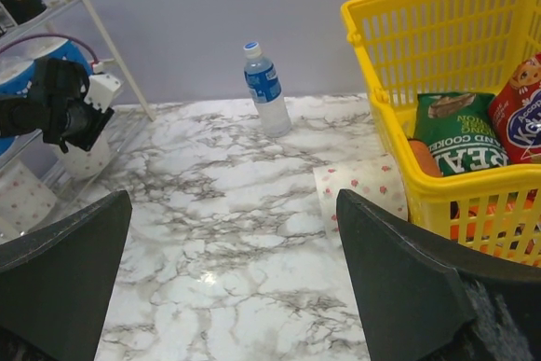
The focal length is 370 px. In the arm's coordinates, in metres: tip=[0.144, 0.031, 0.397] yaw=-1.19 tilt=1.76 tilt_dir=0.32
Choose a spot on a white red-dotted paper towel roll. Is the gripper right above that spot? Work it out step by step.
White red-dotted paper towel roll: pixel (374, 177)
Where the gripper would land: below the image
Gap right in the image ~ 0.111 m
Gap up in the image ~ 0.267 m
Image right, in the arm's axes = (cos(yaw), sin(yaw)) = (cos(-1.19), sin(-1.19)) = (0.372, -0.928)
Image up, in the arm's axes = (-sin(yaw), cos(yaw)) = (0.928, 0.372)
Move = gap right * image right + gap up * image up = 0.111 * (0.372, -0.928) + 0.267 * (0.928, 0.372) = (0.289, -0.004) m
New position = tip + move = (0.144, 0.031) + (0.289, -0.004) = (0.433, 0.027) m
Distance to move = sqrt(0.289**2 + (-0.004)**2) = 0.289 m
Lined up (within 0.02 m)? 0.289 >= 0.02, so no
